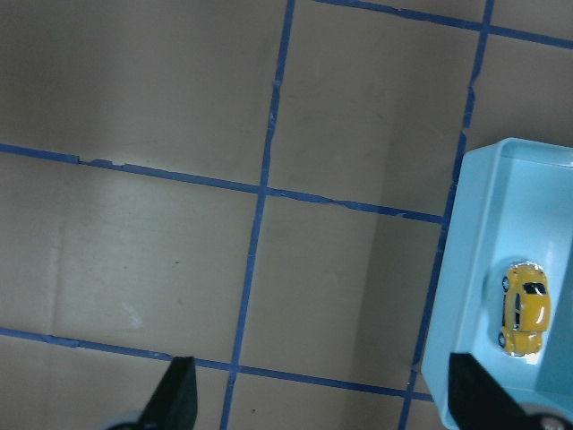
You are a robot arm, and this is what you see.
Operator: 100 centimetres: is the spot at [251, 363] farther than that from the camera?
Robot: no
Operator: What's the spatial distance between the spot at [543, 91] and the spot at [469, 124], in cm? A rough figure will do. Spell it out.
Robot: ten centimetres
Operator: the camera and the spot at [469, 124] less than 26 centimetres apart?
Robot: no
